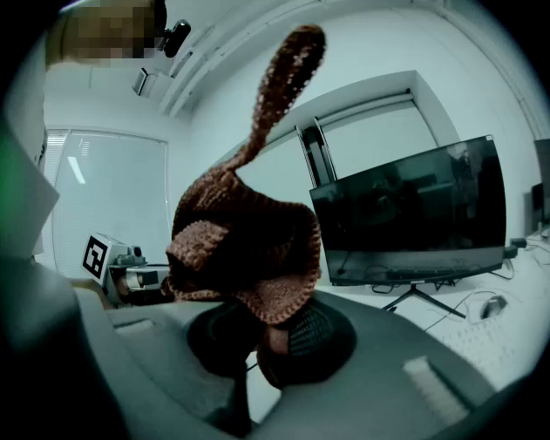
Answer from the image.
How far away from the viewer does point <188, 176> sit? Answer in a sentence. Answer: The camera is separated from point <188, 176> by 1.371 metres.
Determine whether point <302, 180> is positioned at a distance of less than 0.4 metres from the camera. Answer: no
Can you tell how far point <358, 170> is from the camera? Answer in a sentence. Answer: Point <358, 170> lies at roughly 0.685 metres from the camera.
How far is point <166, 198> from where the picture was taken? Answer in a sentence. Answer: Seen from the camera, point <166, 198> lies at a depth of 1.174 metres.
whether point <175, 118> is farther from the viewer than point <338, 188> Answer: yes
Depth estimate for point <304, 149>, please. Answer in a sentence. Answer: In this image, the depth of point <304, 149> is roughly 0.814 metres.
